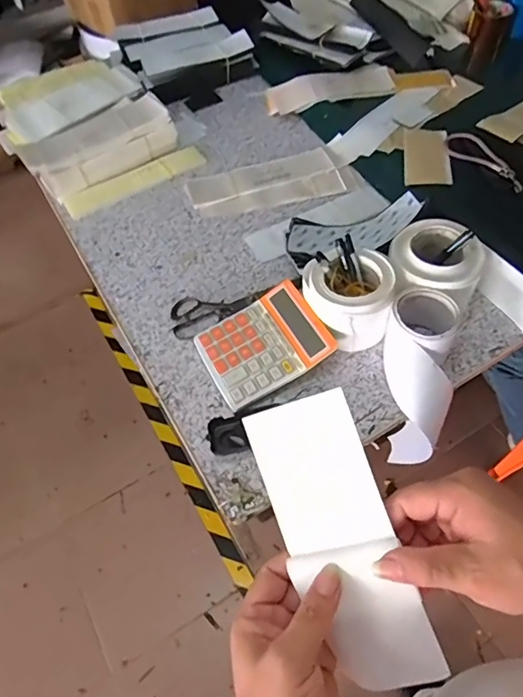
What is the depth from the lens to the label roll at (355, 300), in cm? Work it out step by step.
Opposite edges: (356, 249), (356, 351)
Actual size parallel to the image plane ≈ 14.9 cm
Apparent size = 351 - 249 = 102 px
Focal length ≈ 490 px
Depth = focal length × actual size / apparent size = 490 × 14.9 / 102 = 71.6 cm
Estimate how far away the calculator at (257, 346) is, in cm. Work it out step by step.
Opposite edges: (212, 379), (315, 314)
Actual size parallel to the image plane ≈ 17.9 cm
Apparent size = √((315 - 212)² + (379 - 314)²) = 122 px
Depth = focal length × actual size / apparent size = 490 × 17.9 / 122 = 71.9 cm
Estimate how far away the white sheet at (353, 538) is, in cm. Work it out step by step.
Opposite edges: (285, 405), (395, 690)
Actual size parallel to the image plane ≈ 20.7 cm
Apparent size = √((395 - 285)² + (690 - 405)²) = 305 px
Depth = focal length × actual size / apparent size = 490 × 20.7 / 305 = 33.3 cm
